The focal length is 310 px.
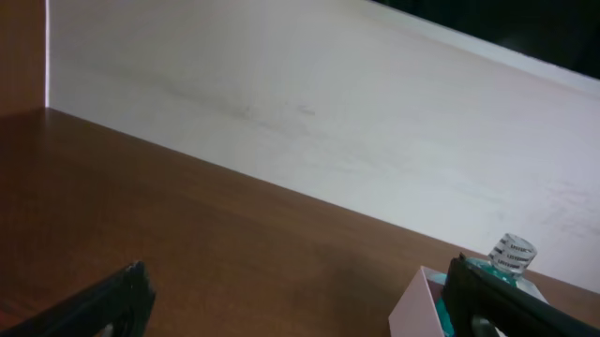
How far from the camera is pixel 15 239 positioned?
0.333m

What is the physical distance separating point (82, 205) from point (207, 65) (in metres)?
0.320

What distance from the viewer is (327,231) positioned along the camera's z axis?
54.7 centimetres

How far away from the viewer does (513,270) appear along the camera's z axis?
0.307 metres

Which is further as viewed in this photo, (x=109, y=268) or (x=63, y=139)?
(x=63, y=139)

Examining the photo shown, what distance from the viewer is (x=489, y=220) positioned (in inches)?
24.78

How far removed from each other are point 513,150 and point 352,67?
1.130ft

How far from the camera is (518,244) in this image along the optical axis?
306mm

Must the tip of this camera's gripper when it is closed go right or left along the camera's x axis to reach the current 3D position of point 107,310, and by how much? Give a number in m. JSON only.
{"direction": "left", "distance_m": 0.046}

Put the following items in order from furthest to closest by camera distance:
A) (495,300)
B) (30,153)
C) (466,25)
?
(466,25), (30,153), (495,300)

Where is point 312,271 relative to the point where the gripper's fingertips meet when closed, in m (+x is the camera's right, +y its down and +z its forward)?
(0.018, 0.113, 0.343)

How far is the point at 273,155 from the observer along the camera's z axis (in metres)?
0.628

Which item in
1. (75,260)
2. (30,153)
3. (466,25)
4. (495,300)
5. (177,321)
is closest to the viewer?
(495,300)

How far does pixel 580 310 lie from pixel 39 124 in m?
1.080

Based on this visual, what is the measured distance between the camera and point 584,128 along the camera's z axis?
1.800ft

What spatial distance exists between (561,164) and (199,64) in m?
0.716

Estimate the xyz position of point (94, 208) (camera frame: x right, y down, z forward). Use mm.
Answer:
(-284, 54, 414)

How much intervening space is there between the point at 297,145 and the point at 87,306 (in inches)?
21.86

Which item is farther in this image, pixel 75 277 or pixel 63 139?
pixel 63 139

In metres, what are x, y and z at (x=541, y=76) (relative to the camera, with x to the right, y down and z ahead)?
(0.422, -0.163, 0.528)

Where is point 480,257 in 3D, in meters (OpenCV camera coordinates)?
(0.379, 0.188, 0.637)

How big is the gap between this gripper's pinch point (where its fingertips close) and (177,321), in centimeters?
27.4

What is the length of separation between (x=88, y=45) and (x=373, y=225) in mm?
667

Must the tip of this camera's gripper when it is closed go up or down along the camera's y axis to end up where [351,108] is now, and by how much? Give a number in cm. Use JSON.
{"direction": "up", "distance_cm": 15.0}

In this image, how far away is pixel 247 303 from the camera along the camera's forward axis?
0.353 meters

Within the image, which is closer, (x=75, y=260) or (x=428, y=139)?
(x=75, y=260)

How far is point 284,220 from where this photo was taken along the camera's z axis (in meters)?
0.535
